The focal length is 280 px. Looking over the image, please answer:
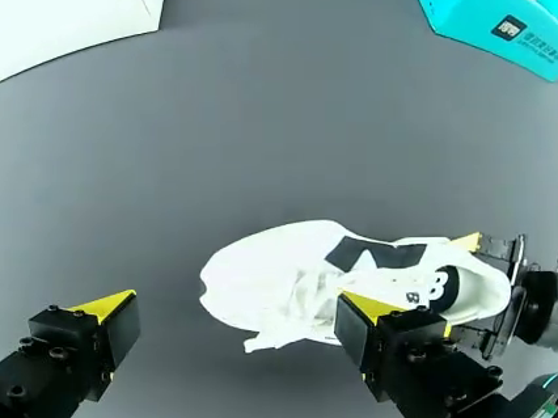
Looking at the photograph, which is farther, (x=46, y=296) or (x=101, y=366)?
(x=46, y=296)

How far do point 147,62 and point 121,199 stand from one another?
0.590 feet

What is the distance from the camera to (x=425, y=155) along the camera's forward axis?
30.1 cm

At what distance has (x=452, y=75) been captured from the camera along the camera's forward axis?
31.1 centimetres

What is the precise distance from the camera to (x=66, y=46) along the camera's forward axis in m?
0.261

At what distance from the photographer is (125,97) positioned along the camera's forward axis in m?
0.285

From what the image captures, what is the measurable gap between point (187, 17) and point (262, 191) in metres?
0.259

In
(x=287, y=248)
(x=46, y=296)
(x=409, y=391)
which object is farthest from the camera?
(x=46, y=296)

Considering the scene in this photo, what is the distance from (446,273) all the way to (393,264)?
0.326 ft

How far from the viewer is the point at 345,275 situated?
206 millimetres

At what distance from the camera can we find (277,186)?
0.951ft

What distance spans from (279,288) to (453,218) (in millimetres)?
241

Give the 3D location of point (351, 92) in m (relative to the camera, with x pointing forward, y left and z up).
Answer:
(0.300, -0.090, 0.135)

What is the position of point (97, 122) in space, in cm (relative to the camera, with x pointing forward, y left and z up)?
(28.2, 22.6, 10.8)

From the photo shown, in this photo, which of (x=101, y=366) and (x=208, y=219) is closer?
(x=101, y=366)

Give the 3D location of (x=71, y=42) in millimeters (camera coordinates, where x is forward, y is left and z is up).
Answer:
(256, 287, 237)

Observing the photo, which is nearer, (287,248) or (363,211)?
(287,248)

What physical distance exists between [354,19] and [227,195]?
0.967 feet

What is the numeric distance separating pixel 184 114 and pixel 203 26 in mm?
131

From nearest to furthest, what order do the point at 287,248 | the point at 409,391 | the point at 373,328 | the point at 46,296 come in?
1. the point at 409,391
2. the point at 373,328
3. the point at 287,248
4. the point at 46,296

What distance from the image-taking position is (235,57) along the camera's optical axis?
0.294m

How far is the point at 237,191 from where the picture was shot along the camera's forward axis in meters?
0.287

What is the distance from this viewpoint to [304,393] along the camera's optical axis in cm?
28.0
